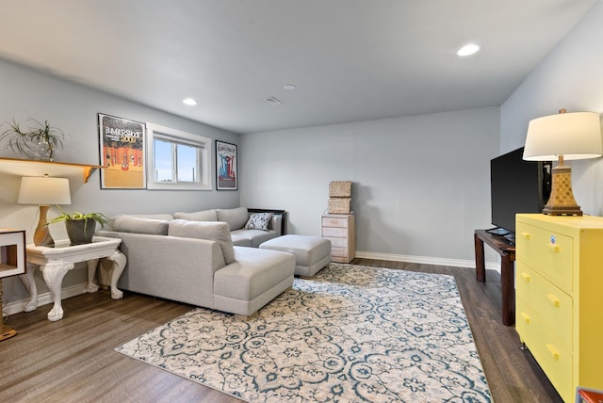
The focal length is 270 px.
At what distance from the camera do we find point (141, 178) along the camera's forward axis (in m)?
3.80

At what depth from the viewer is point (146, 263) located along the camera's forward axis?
110 inches

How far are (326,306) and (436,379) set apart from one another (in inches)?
47.1

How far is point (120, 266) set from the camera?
285 cm

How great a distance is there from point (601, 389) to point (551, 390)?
44 cm

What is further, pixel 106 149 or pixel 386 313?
pixel 106 149

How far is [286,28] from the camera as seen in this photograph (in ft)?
6.63

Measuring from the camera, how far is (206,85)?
3.10 m

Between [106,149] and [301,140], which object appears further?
[301,140]

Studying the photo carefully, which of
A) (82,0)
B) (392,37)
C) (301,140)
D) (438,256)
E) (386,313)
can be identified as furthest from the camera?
(301,140)

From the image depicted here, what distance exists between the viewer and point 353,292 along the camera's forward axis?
3070 millimetres

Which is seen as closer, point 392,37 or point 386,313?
point 392,37

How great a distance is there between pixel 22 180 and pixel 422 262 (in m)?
4.99

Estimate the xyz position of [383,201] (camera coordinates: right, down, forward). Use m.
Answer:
(1.39, -0.01, 4.58)

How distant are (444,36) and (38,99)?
3.83 m

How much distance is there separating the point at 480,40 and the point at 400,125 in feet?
7.40

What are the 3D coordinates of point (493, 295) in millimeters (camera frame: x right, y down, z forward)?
(2100, 1027, 2982)

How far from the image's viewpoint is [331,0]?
1.72 metres

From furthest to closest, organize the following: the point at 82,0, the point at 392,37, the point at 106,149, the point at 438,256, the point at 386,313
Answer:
the point at 438,256
the point at 106,149
the point at 386,313
the point at 392,37
the point at 82,0

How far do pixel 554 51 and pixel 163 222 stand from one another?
3922 millimetres

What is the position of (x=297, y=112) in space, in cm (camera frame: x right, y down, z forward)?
(-7, -138, 421)

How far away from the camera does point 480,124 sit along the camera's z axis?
3.98m

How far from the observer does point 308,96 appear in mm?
3500
